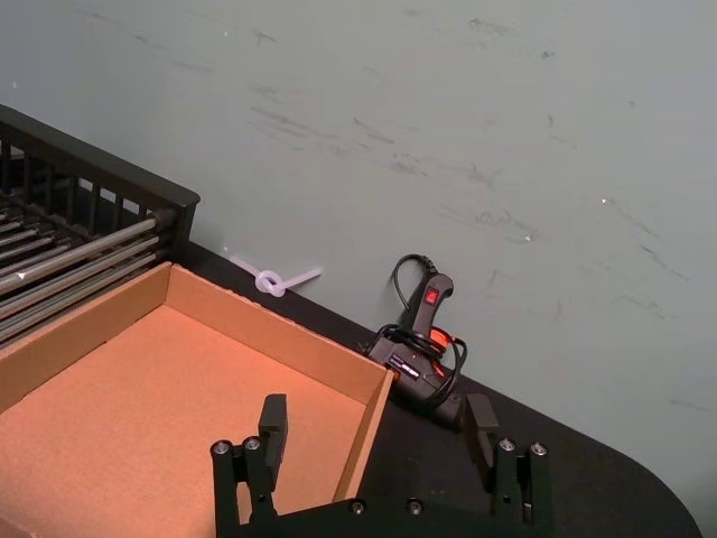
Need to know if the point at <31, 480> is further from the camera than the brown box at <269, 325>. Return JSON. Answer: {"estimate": false}
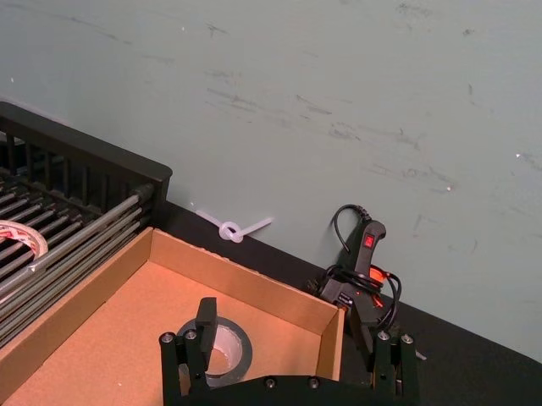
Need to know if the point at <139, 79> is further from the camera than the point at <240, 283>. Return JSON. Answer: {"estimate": true}
